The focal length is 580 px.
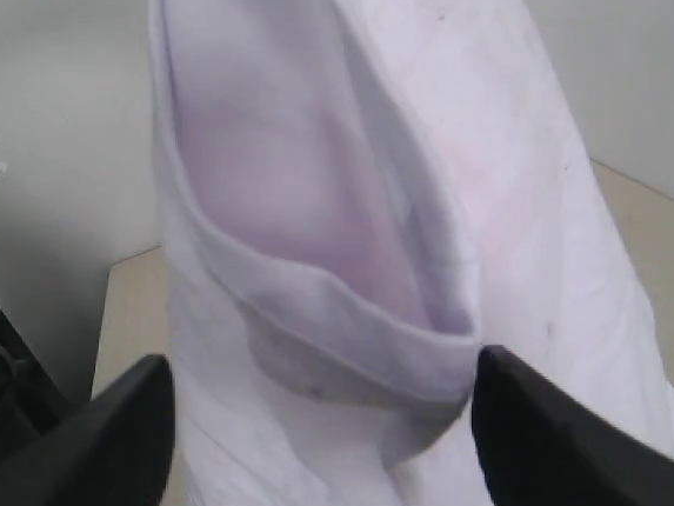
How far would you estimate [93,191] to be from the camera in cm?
84.1

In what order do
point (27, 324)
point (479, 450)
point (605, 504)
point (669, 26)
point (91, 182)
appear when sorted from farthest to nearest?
point (27, 324)
point (91, 182)
point (669, 26)
point (479, 450)
point (605, 504)

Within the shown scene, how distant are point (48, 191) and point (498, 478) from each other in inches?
34.24

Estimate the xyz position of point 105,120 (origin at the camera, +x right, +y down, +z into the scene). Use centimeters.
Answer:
(-30.8, -17.6, 76.2)

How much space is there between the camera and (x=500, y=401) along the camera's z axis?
0.323 feet

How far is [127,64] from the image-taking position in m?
0.71

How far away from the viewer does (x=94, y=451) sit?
8.0 cm

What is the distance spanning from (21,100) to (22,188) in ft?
0.48

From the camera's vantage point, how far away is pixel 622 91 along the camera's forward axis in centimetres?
69.8

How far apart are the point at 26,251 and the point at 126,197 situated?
0.629 ft

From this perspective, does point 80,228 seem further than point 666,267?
Yes

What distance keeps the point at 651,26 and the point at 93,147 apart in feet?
2.27

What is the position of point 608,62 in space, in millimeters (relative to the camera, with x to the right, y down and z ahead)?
(325, -228, 703)

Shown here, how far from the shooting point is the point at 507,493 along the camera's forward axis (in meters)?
0.08

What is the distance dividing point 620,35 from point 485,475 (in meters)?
0.70

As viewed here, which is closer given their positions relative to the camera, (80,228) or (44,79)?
(44,79)

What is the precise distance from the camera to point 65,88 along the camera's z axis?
0.72 m

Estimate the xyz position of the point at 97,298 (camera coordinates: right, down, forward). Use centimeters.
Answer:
(-40.8, 7.7, 98.3)

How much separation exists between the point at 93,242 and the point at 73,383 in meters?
0.35

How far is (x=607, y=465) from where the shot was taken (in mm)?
76

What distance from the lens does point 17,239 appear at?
883mm

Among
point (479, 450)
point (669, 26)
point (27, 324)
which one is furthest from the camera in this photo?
point (27, 324)

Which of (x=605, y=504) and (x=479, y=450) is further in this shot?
(x=479, y=450)
